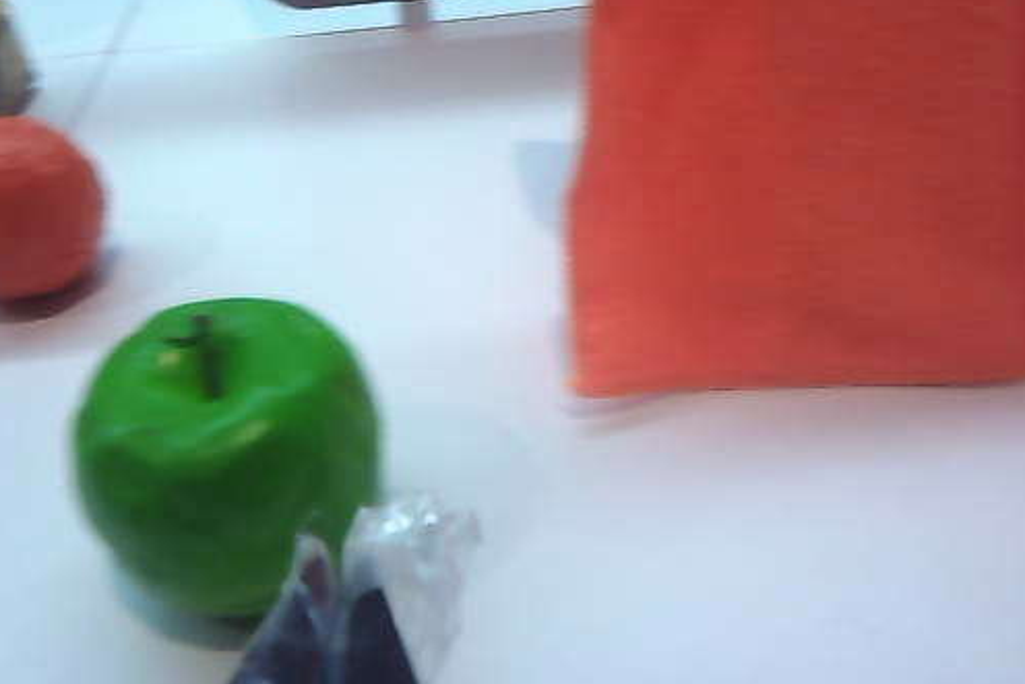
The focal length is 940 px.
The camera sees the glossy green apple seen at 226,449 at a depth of 0.216 metres.
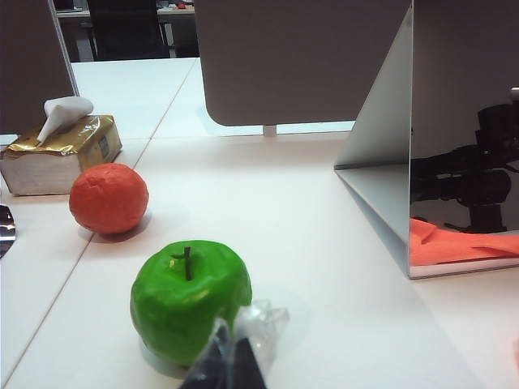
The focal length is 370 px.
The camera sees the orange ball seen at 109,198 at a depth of 0.349 metres.
